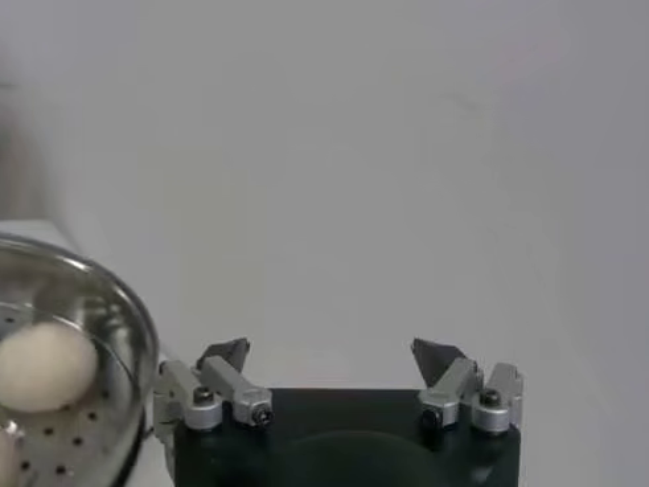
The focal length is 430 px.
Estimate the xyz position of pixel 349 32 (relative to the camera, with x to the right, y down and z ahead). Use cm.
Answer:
(2.4, -20.0, 41.0)

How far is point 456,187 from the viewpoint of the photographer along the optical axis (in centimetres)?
35.8

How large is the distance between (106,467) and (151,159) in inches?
18.58

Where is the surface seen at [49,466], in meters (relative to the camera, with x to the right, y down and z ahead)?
(-0.184, 0.149, 0.281)

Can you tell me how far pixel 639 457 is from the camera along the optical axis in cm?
29.1

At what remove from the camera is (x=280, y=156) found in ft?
1.537

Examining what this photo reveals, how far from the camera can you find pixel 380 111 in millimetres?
396

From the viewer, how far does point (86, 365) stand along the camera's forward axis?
0.341 meters

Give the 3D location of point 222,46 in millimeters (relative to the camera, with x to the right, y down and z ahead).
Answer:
(-121, -233, 509)

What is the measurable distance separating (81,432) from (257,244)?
0.260m

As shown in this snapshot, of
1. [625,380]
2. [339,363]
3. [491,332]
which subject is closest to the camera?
[625,380]

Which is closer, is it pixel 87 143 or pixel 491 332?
pixel 491 332

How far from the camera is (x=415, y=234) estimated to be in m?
0.381

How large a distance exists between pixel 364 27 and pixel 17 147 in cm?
84.1

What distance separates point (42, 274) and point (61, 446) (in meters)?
0.161

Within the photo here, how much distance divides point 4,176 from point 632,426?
1.160 metres

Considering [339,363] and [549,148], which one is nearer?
[549,148]

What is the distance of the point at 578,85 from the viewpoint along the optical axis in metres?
0.308

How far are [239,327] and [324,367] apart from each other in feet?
0.437

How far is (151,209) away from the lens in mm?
631

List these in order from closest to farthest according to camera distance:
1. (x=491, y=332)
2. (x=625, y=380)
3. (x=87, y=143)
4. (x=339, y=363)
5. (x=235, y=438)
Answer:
(x=235, y=438) → (x=625, y=380) → (x=491, y=332) → (x=339, y=363) → (x=87, y=143)

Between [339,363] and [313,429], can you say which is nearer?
[313,429]

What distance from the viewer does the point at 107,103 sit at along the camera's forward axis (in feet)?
2.219
